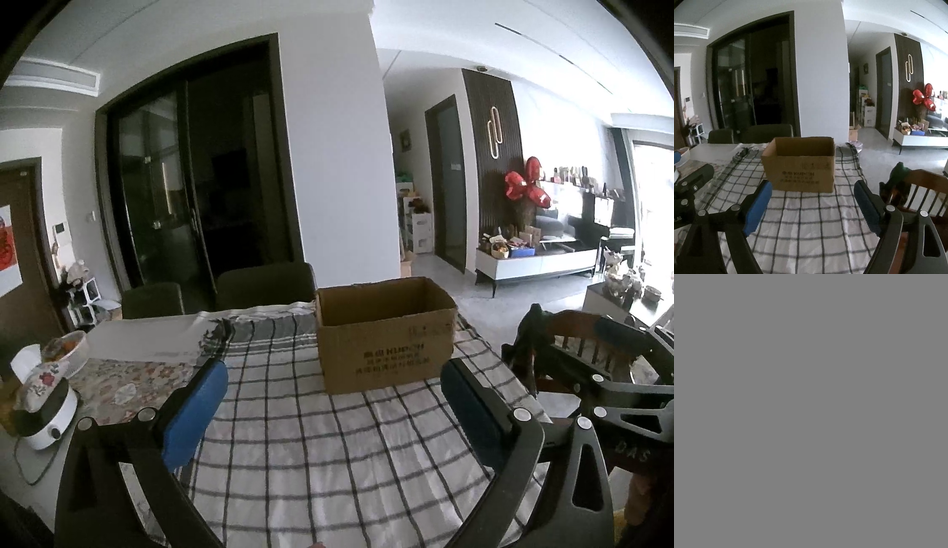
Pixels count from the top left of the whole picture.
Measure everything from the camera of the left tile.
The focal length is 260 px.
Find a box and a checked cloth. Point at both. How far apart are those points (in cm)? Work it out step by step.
Box: at (385, 334), depth: about 38.9 cm
Checked cloth: at (295, 422), depth: about 38.8 cm
Gap across the image: about 21.1 cm
Depth gap = 38.9 - 38.8 = 0.1 cm
Straight-line distance = sqrt(gap across the image^2 + depth gap^2) = sqrt(21.1^2 + 0.1^2) = 21.1 cm
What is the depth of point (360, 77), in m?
1.17
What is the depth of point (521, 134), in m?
1.87
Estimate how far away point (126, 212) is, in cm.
143.9
